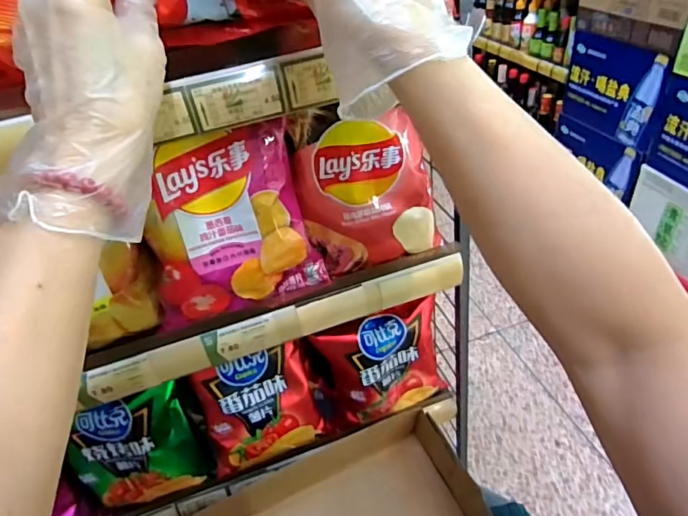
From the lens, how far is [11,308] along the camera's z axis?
21.4cm

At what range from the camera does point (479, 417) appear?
3.738ft

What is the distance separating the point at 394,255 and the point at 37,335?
32.4cm

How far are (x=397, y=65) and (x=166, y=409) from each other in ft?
1.51

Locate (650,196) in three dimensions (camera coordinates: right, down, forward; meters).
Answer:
(0.796, -0.159, 1.267)

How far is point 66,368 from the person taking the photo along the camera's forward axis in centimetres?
22.9

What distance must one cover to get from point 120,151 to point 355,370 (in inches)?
15.37

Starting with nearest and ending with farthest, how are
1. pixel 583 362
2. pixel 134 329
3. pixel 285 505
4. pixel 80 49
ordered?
pixel 80 49, pixel 583 362, pixel 134 329, pixel 285 505

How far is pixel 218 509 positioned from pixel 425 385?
0.913 feet

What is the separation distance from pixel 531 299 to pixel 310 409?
390mm

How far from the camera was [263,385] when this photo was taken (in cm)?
56.2

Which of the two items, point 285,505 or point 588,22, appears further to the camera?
point 588,22

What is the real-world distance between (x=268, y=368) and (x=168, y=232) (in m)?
0.23

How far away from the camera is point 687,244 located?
1.21 m

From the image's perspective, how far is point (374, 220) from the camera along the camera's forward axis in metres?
0.45

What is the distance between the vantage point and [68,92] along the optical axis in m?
0.23

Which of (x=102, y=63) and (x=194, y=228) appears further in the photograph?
(x=194, y=228)

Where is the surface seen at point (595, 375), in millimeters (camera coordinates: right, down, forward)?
(132, 62, 257)

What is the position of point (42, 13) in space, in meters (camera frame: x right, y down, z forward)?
(-0.141, -0.114, 0.228)

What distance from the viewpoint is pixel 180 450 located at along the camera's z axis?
0.56 metres

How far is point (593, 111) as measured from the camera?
135.6cm

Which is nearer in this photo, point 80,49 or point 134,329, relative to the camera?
point 80,49

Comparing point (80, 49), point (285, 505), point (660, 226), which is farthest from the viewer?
point (660, 226)
